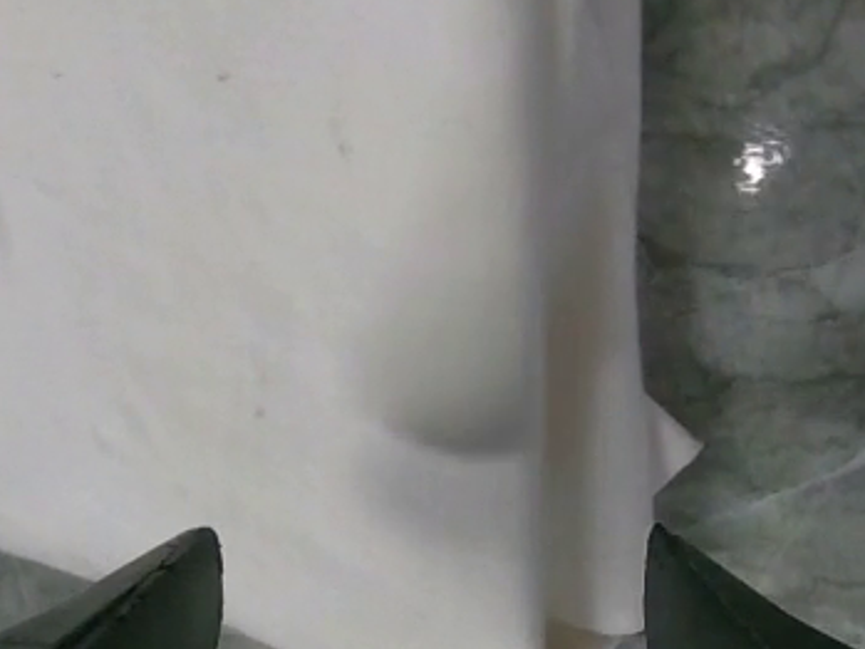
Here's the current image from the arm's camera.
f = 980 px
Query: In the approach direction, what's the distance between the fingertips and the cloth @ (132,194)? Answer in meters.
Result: approximately 0.058 meters
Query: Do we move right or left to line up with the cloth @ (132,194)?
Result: left
